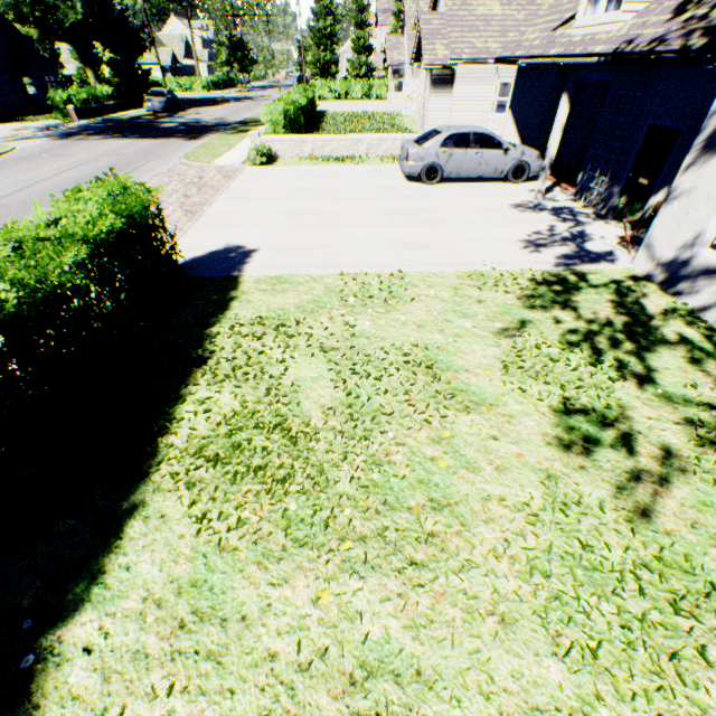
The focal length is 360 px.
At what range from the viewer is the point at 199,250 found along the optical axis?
8242 mm

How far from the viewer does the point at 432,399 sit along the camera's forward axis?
14.9 ft

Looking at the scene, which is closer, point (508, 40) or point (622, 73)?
point (622, 73)

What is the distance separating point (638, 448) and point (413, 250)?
5.75 m

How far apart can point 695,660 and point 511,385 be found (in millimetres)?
2866

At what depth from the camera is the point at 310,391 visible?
185 inches

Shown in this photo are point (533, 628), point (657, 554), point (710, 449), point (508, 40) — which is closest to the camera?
point (533, 628)

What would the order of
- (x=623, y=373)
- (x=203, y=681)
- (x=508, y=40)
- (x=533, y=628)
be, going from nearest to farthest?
(x=203, y=681) < (x=533, y=628) < (x=623, y=373) < (x=508, y=40)

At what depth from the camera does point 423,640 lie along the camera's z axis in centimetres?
266

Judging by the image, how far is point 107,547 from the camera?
3184 mm

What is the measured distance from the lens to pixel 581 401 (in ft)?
14.9

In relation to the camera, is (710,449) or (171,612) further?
(710,449)

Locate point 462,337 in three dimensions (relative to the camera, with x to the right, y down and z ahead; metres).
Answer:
(1.63, -0.32, 5.59)

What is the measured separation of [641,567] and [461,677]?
1.82 m

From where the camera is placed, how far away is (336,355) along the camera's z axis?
17.3ft

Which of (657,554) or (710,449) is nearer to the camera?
(657,554)

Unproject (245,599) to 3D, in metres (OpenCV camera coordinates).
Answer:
(-0.90, 1.93, 2.87)

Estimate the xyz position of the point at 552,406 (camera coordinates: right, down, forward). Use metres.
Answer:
(2.41, 0.61, 4.45)

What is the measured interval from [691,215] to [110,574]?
9.42 meters

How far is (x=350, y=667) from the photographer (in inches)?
100

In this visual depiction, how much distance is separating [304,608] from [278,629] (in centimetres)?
23

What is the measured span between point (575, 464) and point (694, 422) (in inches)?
69.7

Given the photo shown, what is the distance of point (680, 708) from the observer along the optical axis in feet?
7.77
